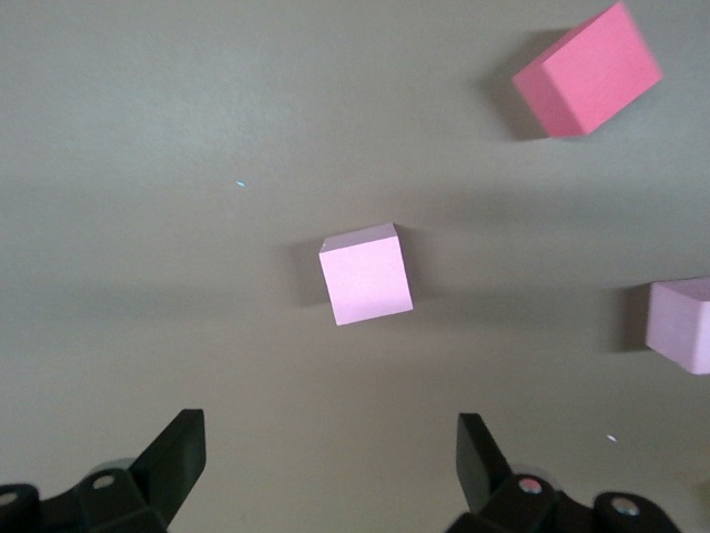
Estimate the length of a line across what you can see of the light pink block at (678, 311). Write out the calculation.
Physical size ≈ 7.2 cm
Edges: (678, 281), (678, 363)
Apparent size = 363 - 281 = 82 px
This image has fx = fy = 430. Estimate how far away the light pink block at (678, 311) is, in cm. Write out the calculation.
Distance = focal length * physical size / apparent size = 430 * 7.2 / 82 = 37.8 cm
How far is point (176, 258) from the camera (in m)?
0.38
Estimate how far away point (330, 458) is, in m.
0.44
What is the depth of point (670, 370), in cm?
41.4
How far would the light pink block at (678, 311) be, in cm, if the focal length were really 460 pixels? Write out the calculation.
Distance = focal length * physical size / apparent size = 460 * 7.2 / 82 = 40.4 cm
